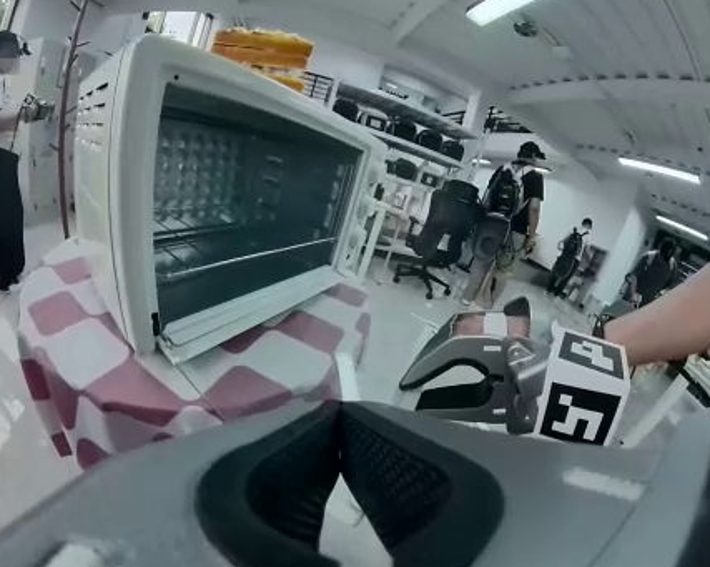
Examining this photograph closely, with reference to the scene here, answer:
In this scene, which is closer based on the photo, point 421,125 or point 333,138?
point 333,138

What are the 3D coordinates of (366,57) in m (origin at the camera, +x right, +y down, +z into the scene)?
(0.255, -3.686, 3.241)

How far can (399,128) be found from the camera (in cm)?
254.7

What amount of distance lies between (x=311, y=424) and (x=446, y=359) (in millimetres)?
167

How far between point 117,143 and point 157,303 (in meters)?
0.133

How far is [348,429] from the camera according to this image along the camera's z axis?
9.7 centimetres

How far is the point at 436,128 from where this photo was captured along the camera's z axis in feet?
9.069

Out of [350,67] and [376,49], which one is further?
[350,67]

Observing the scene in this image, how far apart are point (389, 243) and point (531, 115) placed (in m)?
3.344

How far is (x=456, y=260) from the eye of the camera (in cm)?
244.5

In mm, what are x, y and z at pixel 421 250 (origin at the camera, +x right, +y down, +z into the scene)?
(635, -315, 2349)

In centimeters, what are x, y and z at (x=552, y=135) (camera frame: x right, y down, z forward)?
(335.6, -242.3, 324.0)

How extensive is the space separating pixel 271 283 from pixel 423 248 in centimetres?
217.2

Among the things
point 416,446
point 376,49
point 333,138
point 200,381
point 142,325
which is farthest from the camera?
point 376,49

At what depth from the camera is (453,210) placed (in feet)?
6.973

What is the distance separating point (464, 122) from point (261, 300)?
160.83 inches

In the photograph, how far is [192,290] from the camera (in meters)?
0.217

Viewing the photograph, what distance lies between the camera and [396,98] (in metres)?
2.317

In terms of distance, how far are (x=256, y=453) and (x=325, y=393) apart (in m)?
0.216

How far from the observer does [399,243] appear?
2.619 meters

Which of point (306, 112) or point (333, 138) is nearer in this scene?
point (306, 112)

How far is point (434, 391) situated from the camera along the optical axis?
244mm

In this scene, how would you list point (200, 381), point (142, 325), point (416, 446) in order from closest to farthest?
point (416, 446)
point (142, 325)
point (200, 381)
